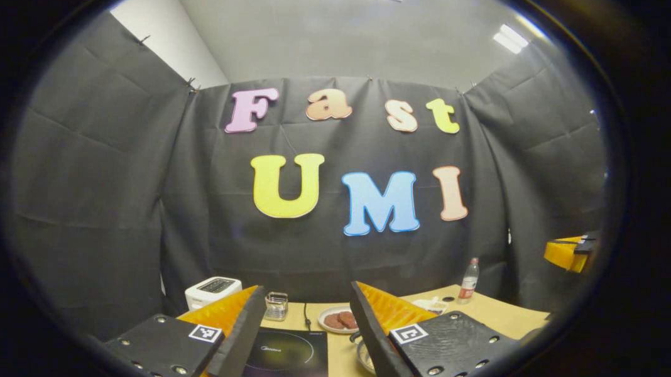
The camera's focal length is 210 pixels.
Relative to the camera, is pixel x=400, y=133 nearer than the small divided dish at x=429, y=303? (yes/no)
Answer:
No
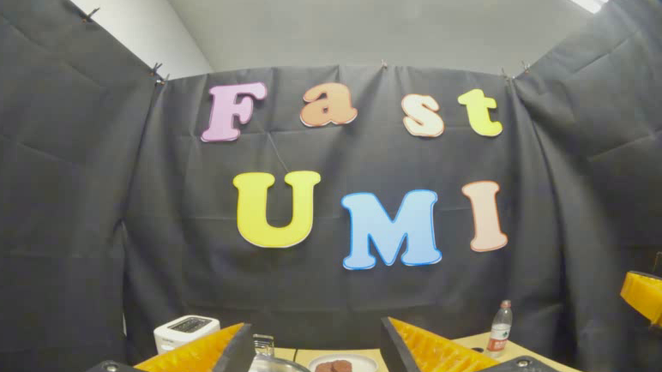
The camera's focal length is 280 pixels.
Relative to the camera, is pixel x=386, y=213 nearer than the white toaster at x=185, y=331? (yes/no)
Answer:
No
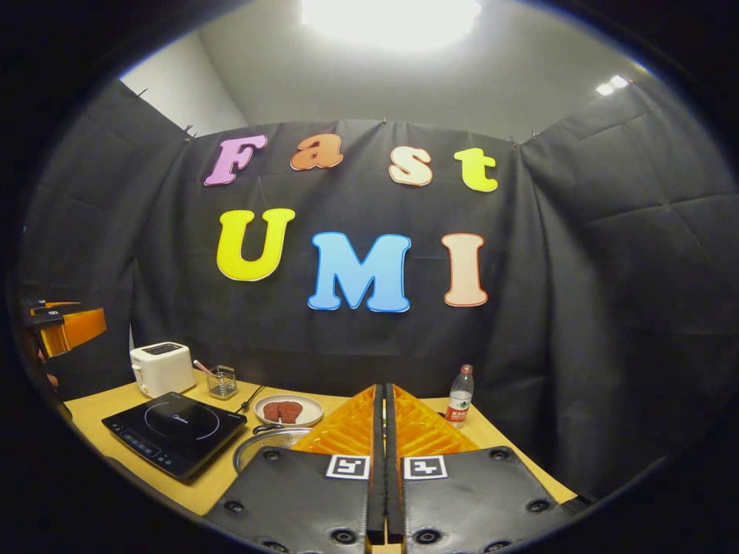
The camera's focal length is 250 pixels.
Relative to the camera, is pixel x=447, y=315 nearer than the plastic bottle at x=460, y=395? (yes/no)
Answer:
No
